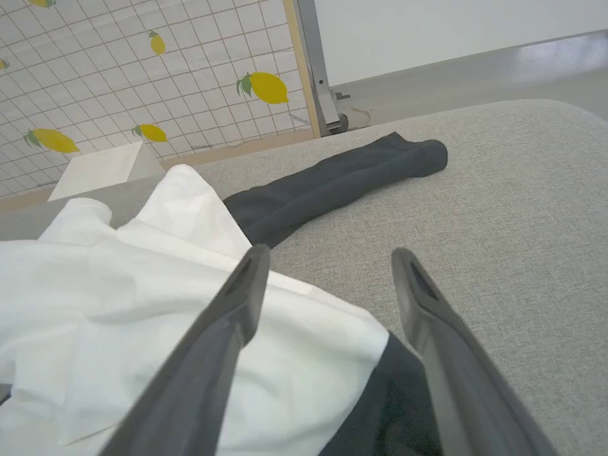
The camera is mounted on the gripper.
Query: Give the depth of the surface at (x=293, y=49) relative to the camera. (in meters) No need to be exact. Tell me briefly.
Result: Maybe 0.72 meters.
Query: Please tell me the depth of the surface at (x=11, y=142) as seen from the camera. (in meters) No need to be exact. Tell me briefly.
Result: 0.85 meters from the camera.
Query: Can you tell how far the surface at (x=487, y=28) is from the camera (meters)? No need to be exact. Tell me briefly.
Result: 0.87 meters or so.
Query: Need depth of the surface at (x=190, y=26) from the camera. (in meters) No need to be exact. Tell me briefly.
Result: It's roughly 0.67 meters from the lens.
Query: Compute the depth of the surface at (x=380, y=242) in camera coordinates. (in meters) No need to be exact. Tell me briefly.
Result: 0.25 meters.
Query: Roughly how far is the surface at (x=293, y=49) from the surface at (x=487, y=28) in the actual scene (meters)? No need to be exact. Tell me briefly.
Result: roughly 0.61 meters
